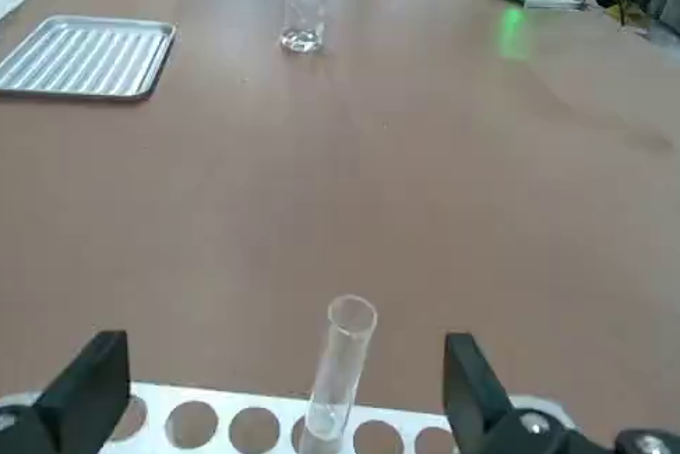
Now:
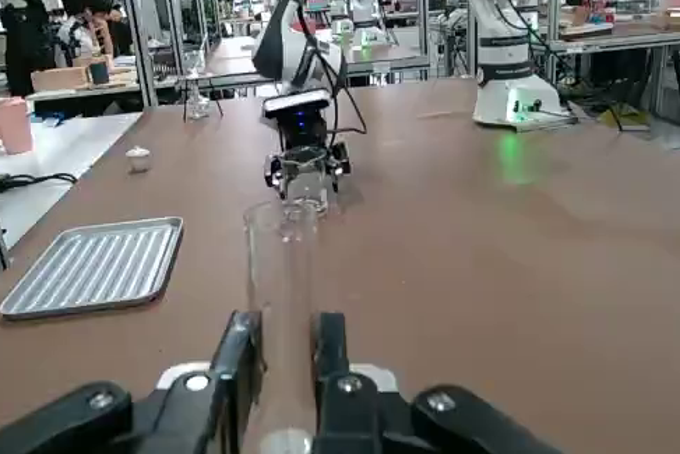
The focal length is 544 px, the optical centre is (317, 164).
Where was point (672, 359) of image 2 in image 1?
[609, 236]
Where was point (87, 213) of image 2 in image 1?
[74, 3]
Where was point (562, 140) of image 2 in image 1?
[566, 24]
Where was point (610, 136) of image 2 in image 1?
[613, 30]
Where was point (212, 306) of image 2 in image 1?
[198, 116]
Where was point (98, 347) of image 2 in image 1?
[84, 134]
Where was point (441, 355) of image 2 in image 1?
[408, 197]
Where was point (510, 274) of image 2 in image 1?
[485, 139]
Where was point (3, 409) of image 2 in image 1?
out of view
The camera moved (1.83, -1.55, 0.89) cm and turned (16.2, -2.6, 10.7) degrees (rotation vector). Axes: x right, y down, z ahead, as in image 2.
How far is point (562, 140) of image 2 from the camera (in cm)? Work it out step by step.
Match in image 1: (566, 24)
Lens distortion: small
With the camera's turn undone = (566, 24) rotated by (-16.2, 2.6, -10.7) degrees = (569, 134)
Parallax in x = 569 - 562 = 7 px, too small to triangulate
Depth: about 113.5 cm
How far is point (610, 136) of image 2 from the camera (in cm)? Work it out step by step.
Match in image 1: (613, 30)
Lens distortion: small
With the camera's turn undone = (613, 30) rotated by (-16.2, 2.6, -10.7) degrees = (617, 131)
Parallax in x = 617 - 610 = 7 px, too small to triangulate
Depth: about 113.7 cm
